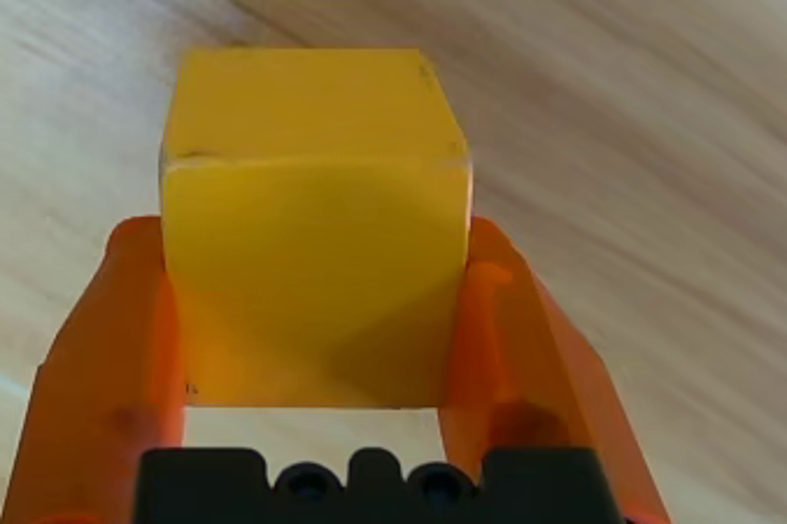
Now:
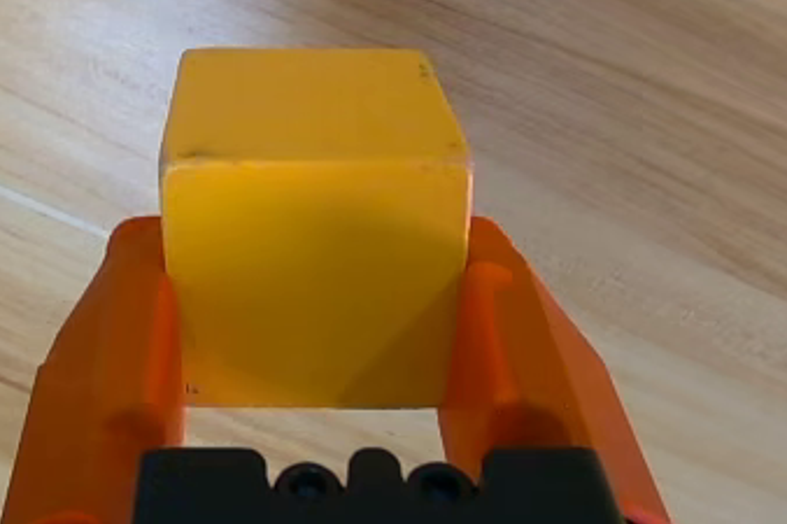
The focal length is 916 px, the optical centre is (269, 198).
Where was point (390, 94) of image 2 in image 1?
moved
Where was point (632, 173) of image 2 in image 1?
[670, 396]
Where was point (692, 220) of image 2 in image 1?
[725, 450]
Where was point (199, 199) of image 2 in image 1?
moved
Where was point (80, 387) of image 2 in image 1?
on the gripper
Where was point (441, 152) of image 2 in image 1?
moved
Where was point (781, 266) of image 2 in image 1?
out of view
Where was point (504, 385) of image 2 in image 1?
on the gripper
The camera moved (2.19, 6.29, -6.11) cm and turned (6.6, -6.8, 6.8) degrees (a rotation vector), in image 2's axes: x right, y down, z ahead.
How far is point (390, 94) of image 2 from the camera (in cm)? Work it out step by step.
Same point in image 1: it moved, so can't triangulate
Depth ~ 13.4 cm
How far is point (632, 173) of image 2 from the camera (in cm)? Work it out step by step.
Same point in image 1: (670, 396)
Lens distortion: small
With the camera's turn undone = (670, 396) rotated by (-6.6, 6.8, -6.8) degrees = (852, 465)
Parallax in y = 465 - 173 = 292 px
Pixels from centre = 465 - 198 = 267 px
Depth = (focal length * move down - pixels from centre * move ahead) / parallax = (916 * 6.29 - 267 * (-6.11)) / 292 = (5761.64 - (-1631.37)) / 292 = 7393.01 / 292 = 25.3 cm
